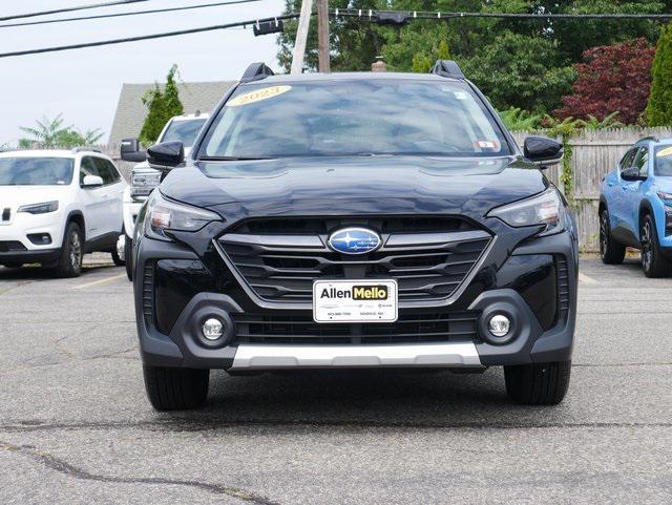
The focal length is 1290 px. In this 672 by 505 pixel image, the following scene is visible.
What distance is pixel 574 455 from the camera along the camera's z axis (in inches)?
204

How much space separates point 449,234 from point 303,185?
0.71 meters

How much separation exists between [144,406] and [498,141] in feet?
7.63

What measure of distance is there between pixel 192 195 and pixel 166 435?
1.07 metres

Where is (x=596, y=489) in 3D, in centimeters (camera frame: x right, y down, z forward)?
(94, 85, 463)

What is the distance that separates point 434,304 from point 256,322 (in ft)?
2.52

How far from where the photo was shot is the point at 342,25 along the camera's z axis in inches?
2704

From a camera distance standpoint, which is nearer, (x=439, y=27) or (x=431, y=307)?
(x=431, y=307)

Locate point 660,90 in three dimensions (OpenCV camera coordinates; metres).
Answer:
(6.73, -3.35, 26.69)

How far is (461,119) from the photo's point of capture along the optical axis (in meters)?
7.09

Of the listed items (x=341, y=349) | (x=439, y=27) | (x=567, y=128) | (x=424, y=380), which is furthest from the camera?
(x=439, y=27)

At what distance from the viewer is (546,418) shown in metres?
5.98

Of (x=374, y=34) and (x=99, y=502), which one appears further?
(x=374, y=34)

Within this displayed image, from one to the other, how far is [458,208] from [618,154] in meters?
16.8

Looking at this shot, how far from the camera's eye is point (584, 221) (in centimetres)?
2180

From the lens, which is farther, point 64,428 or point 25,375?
point 25,375

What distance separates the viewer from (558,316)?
18.8 feet

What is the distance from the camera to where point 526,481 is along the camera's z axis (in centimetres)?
477

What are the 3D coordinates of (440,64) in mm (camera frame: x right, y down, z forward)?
(657, -1183, 8109)

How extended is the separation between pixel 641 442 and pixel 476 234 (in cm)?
112

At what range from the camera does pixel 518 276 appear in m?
5.59

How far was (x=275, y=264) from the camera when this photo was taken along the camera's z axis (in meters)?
5.54

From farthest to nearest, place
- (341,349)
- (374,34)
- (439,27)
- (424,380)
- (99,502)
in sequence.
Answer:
1. (374,34)
2. (439,27)
3. (424,380)
4. (341,349)
5. (99,502)
